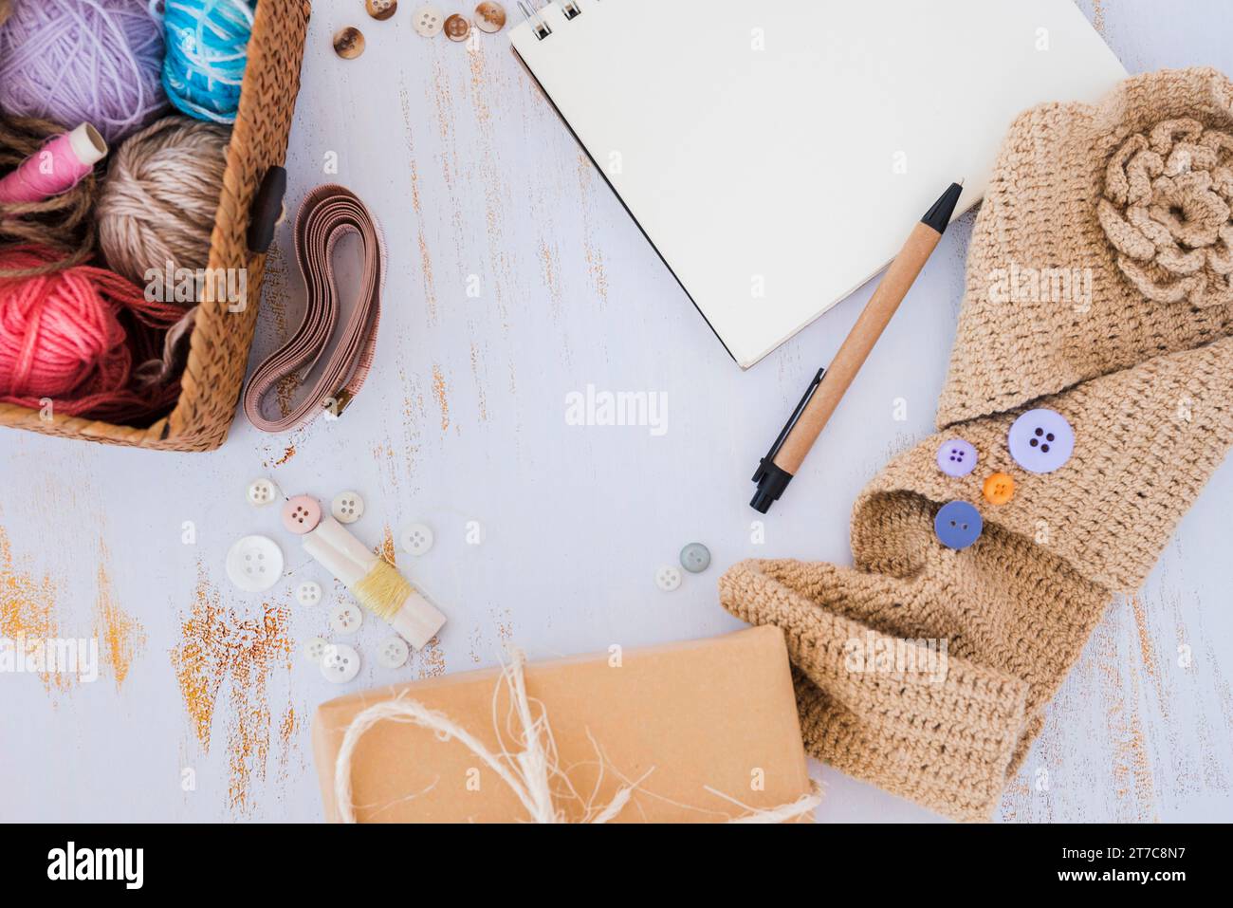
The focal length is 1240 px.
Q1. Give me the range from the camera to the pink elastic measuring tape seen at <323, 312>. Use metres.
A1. 0.461

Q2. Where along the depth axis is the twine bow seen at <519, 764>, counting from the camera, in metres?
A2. 0.410

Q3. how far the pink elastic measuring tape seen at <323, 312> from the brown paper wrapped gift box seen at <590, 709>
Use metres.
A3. 0.176

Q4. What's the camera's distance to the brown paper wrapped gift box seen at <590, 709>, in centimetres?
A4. 41.6

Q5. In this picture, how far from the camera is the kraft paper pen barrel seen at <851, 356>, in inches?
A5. 18.1

